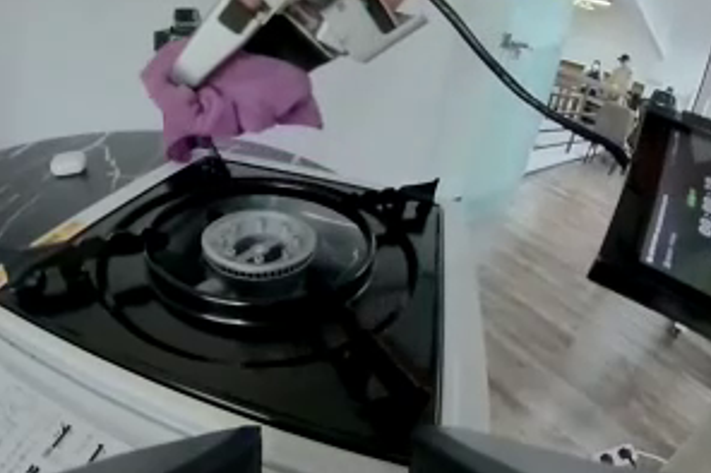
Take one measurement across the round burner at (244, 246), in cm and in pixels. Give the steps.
True size ~ 6.5 cm
Edges: (202, 246), (315, 246)
Size in pixels = 315 - 202 = 113 px
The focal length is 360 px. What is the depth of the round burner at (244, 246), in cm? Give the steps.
Distance = focal length * true size / size in pixels = 360 * 6.5 / 113 = 20.7 cm
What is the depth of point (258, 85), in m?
0.25
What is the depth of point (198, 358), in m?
0.14
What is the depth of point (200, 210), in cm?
22.7
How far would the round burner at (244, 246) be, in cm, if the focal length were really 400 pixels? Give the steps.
Distance = focal length * true size / size in pixels = 400 * 6.5 / 113 = 23.0 cm
